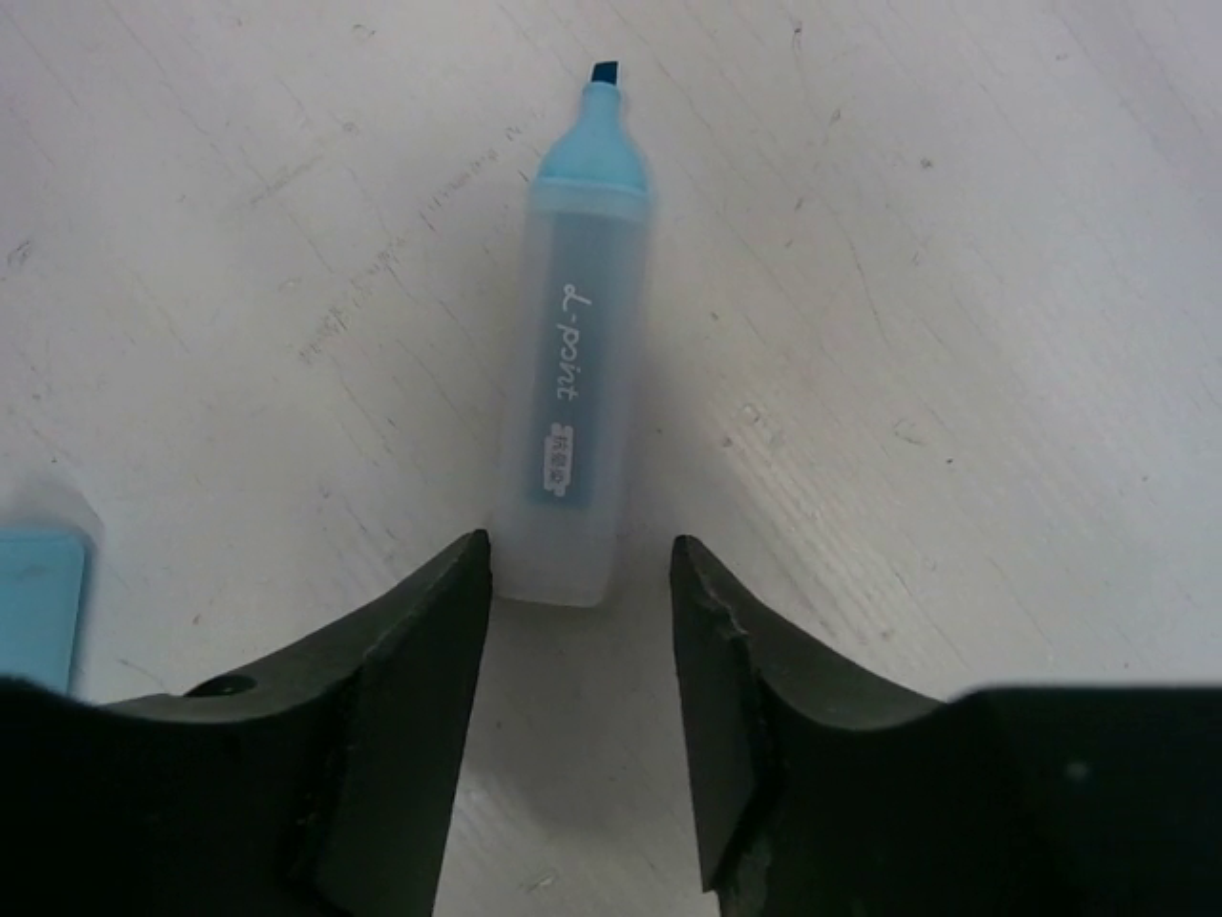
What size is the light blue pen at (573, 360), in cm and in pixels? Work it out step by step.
True size ≈ 10.5 cm
Edge pixels: (548, 602), (605, 63)
Size in the image = √((605 − 548)² + (602 − 63)²) = 542 px
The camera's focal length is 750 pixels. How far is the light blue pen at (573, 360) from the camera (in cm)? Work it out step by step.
Depth = focal length × true size / size in the image = 750 × 10.5 / 542 = 14.5 cm
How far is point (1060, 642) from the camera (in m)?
0.149
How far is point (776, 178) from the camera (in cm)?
14.7
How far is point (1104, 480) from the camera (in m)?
0.148
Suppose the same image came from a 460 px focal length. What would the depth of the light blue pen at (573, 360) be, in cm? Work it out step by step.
Depth = focal length × true size / size in the image = 460 × 10.5 / 542 = 8.9 cm
